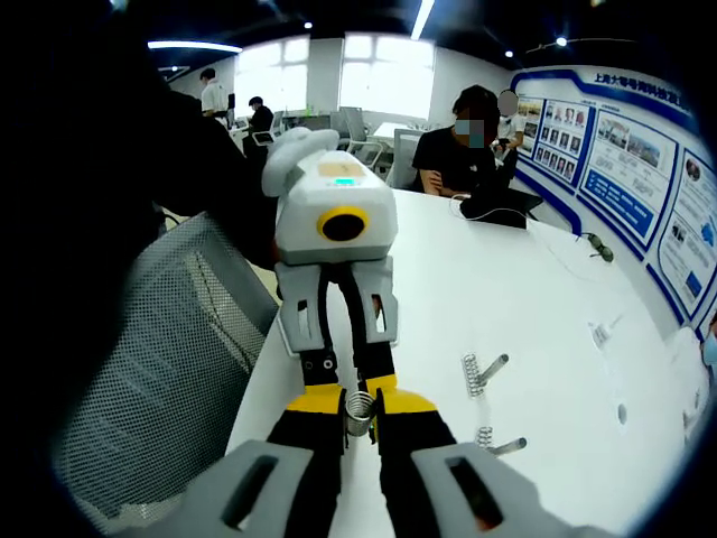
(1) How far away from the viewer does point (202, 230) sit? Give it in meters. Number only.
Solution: 0.21
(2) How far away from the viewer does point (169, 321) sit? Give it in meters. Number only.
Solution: 0.17
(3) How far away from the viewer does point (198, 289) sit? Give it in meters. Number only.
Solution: 0.21
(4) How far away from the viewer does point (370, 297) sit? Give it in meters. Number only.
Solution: 0.16
